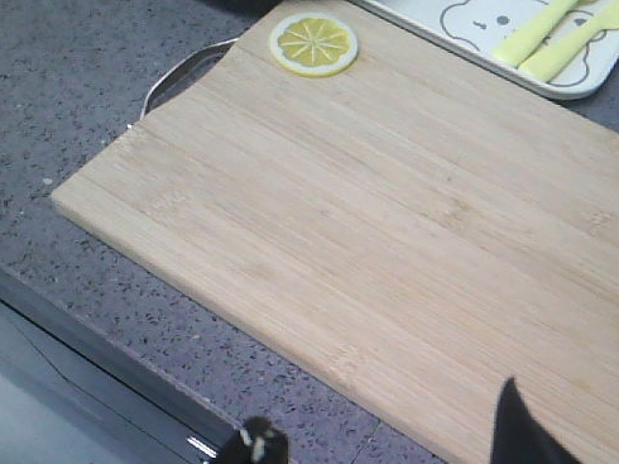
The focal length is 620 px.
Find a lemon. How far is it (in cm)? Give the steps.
Position in the image: (311, 43)
Endpoints: (269, 44), (356, 44)
Apparent span = 356 - 269 = 87 px
Physical span ≈ 5.7 cm
Depth = focal length · physical span / apparent span = 620 · 5.7 / 87 = 40.6 cm
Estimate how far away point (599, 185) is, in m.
0.374
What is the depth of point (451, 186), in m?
0.364
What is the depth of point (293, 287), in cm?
32.1
